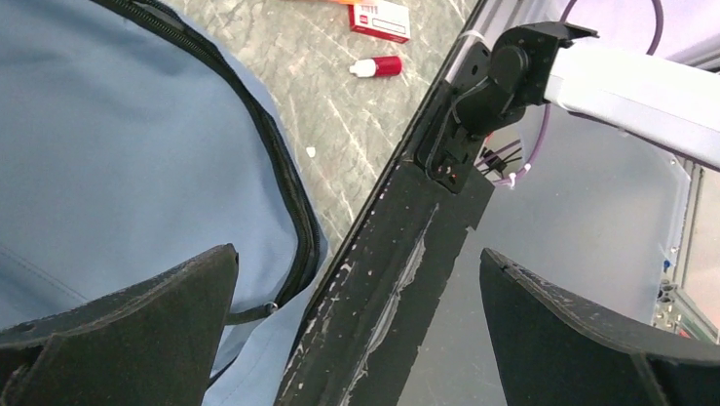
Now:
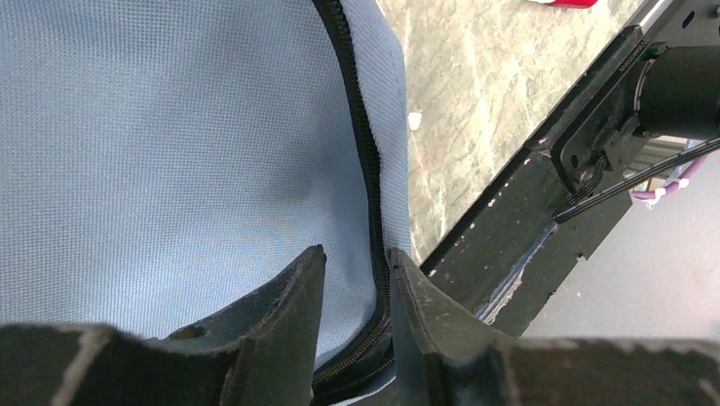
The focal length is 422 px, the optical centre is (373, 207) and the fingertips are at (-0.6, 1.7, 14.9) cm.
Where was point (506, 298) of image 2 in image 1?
[417, 261]
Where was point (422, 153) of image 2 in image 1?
[321, 170]
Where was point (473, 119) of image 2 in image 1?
[349, 146]
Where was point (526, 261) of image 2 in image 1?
[423, 233]
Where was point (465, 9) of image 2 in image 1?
[324, 88]
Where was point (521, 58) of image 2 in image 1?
[369, 108]
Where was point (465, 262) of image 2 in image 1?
[376, 238]
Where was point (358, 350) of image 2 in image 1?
[298, 270]
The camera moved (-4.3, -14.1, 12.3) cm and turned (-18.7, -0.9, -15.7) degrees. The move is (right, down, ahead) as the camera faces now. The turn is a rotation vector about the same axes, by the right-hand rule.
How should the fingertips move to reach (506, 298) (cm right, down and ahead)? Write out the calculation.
Same point in image 1: (417, 261)
Lens distortion: small
Corrected for the turn = (417, 261) rotated by (18.7, 0.9, 15.7) degrees = (427, 135)
Shift in y = 135 - 298 = -163 px
Pixels from centre = 135 - 207 = -72 px
Depth = (focal length * move down - pixels from centre * move ahead) / shift = (422 * (-14.1) - (-72) * 12.3) / (-163) = (-5950.2 - (-885.6)) / (-163) = -5064.6 / (-163) = 31.1 cm
Right of the camera = (x - centre x) * depth / focal length = (506 - 373) * 31.1 / 422 = 9.8 cm
Down from the camera = (y - centre y) * depth / focal length = (298 - 207) * 31.1 / 422 = 6.7 cm
From the fingertips = (right, down, depth) - fingertips = (9.8, 6.7, 31.1) - (-0.6, 1.7, 14.9) = (10.4, 5.0, 16.2) cm
Between the fingers? no
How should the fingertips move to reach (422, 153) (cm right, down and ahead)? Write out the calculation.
Same point in image 1: (321, 170)
Lens distortion: small
Corrected for the turn = (321, 170) rotated by (18.7, 0.9, 15.7) degrees = (356, 10)
Shift in y = 10 - 153 = -143 px
Pixels from centre = 10 - 207 = -197 px
Depth = (focal length * move down - pixels from centre * move ahead) / shift = (422 * (-14.1) - (-197) * 12.3) / (-143) = (-5950.2 - (-2423.1)) / (-143) = -3527.1 / (-143) = 24.7 cm
Right of the camera = (x - centre x) * depth / focal length = (422 - 373) * 24.7 / 422 = 2.9 cm
Down from the camera = (y - centre y) * depth / focal length = (153 - 207) * 24.7 / 422 = -3.2 cm
From the fingertips = (right, down, depth) - fingertips = (2.9, -3.2, 24.7) - (-0.6, 1.7, 14.9) = (3.5, -4.9, 9.8) cm
Between the fingers? no
